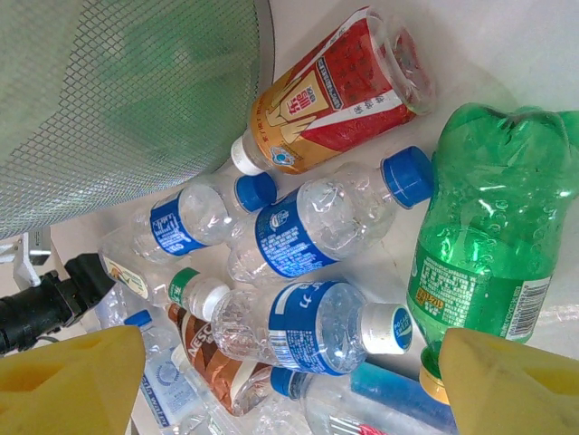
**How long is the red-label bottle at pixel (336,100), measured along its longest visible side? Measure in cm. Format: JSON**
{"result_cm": 10.4}

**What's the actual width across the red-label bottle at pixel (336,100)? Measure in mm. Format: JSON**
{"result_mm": 54}

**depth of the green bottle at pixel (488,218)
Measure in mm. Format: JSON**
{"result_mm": 149}

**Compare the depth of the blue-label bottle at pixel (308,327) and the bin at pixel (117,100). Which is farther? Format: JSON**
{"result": "blue-label bottle"}

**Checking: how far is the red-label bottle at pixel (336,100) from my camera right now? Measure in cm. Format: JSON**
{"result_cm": 17.6}

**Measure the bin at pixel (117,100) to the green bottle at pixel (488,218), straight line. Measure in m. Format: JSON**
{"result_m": 0.184}

